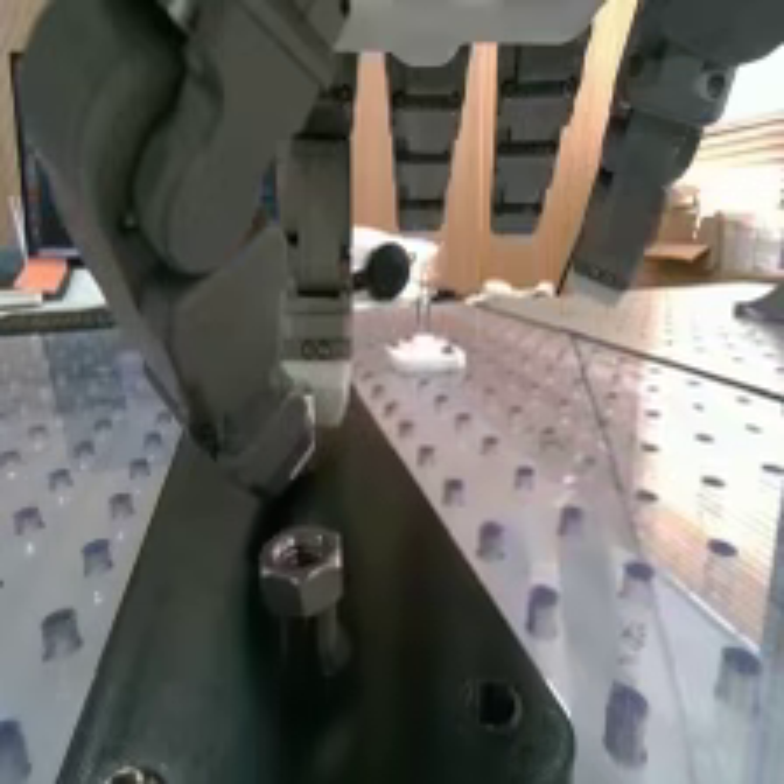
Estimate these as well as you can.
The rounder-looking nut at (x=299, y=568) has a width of 13 millimeters.
